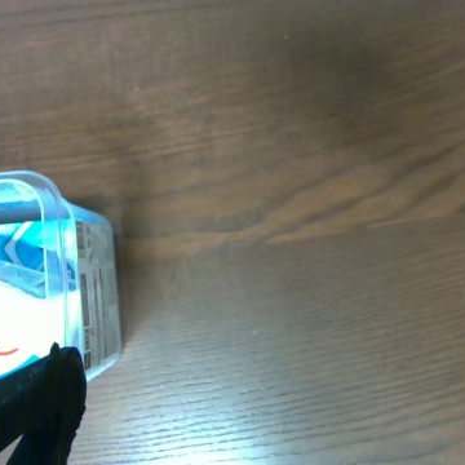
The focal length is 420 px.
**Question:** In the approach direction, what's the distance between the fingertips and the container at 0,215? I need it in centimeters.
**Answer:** 17.7

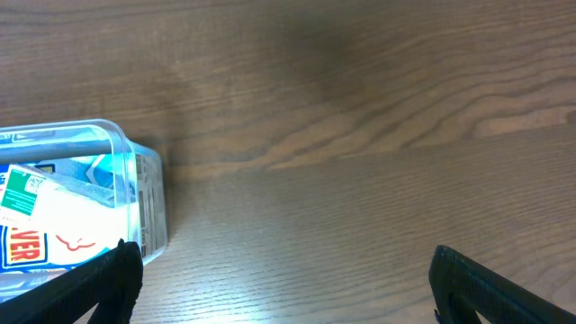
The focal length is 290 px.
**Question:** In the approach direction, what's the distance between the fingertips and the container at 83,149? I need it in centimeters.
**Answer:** 17.7

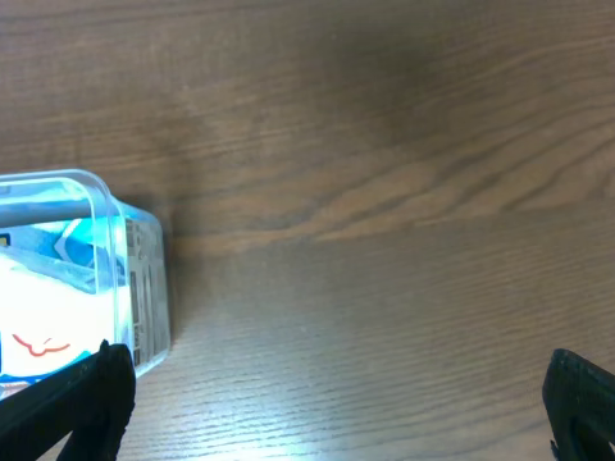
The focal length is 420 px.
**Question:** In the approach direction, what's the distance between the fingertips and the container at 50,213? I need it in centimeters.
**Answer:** 17.7

